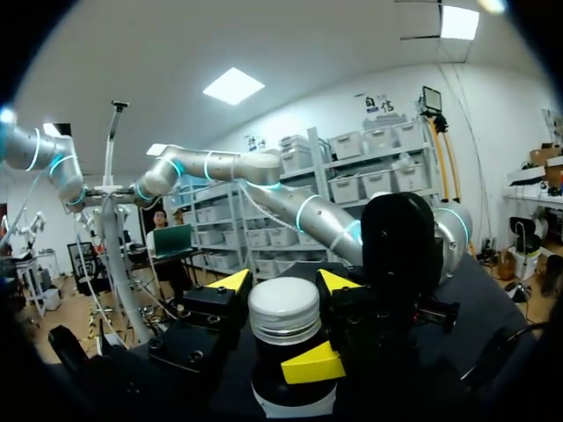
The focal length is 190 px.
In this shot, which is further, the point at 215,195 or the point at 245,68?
the point at 215,195

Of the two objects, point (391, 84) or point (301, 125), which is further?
point (301, 125)

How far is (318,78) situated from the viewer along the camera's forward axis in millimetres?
1888

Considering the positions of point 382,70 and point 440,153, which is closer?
point 440,153

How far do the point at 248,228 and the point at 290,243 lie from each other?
2.212 ft

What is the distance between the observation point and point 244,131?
9.508 feet

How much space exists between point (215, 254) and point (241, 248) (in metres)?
0.68

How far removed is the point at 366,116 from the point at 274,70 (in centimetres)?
120.8

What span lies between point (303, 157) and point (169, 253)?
1.61 meters

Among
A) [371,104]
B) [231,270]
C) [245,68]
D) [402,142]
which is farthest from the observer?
[231,270]

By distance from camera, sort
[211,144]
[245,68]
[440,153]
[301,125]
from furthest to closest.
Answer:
[211,144] → [301,125] → [245,68] → [440,153]

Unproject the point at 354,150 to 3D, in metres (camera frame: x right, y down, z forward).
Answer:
(0.630, -0.548, 1.584)

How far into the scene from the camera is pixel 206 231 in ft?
9.61

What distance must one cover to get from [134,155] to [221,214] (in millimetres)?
2638

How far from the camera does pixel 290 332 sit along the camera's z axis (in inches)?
3.16

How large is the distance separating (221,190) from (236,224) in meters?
0.60

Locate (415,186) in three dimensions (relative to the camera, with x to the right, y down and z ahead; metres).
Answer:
(1.090, -0.193, 1.281)

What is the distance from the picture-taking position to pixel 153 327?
111.1 centimetres

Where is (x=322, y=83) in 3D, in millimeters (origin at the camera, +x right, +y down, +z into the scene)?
(473, -1649, 1994)

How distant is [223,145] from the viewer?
10.531 ft

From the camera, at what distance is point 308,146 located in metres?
2.00

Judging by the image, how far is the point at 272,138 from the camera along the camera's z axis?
8.547 ft

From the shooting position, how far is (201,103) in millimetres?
2089
